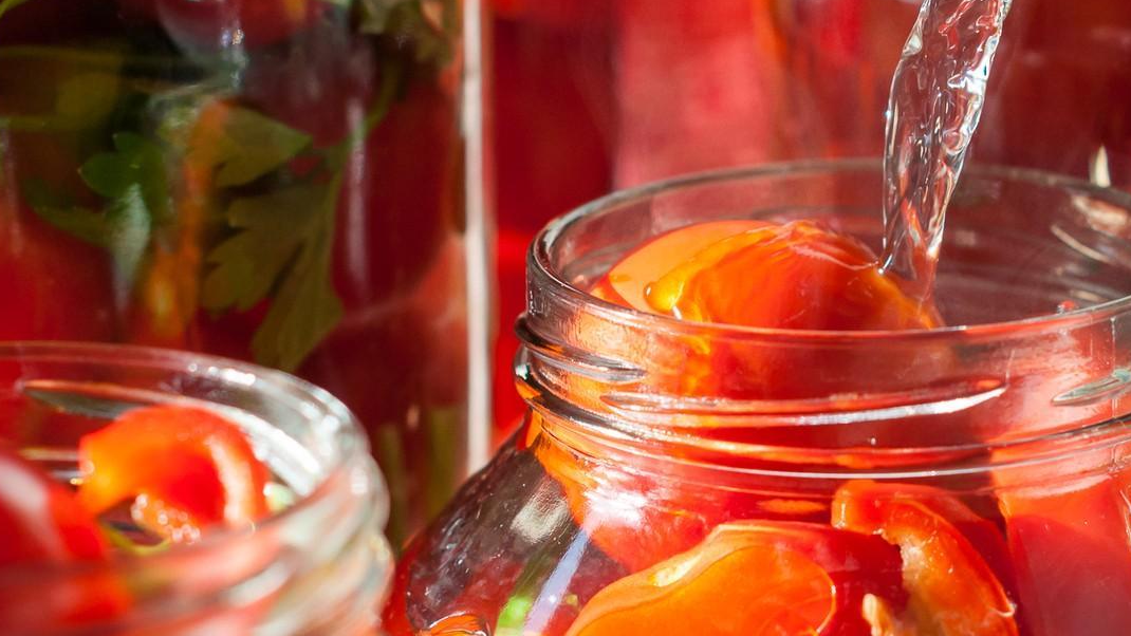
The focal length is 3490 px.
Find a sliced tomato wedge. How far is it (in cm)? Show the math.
Pixel: (173, 471)
Endpoints: (82, 459), (264, 484)
Apparent span = √((264 − 82)² + (484 − 459)²) = 184 px
True span ≈ 2.0 cm
Distance from the camera = focal length × true span / apparent span = 3490 × 2.0 / 184 = 37.9 cm
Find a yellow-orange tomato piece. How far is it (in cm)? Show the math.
Pixel: (765, 277)
Endpoints: (617, 264), (930, 306)
Apparent span = √((930 − 617)² + (306 − 264)²) = 316 px
True span ≈ 3.9 cm
Distance from the camera = focal length × true span / apparent span = 3490 × 3.9 / 316 = 43.1 cm
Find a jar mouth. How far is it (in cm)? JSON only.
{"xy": [884, 399], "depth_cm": 40.7}
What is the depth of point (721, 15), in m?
0.614
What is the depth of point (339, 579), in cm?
35.8
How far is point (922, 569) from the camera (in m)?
0.400
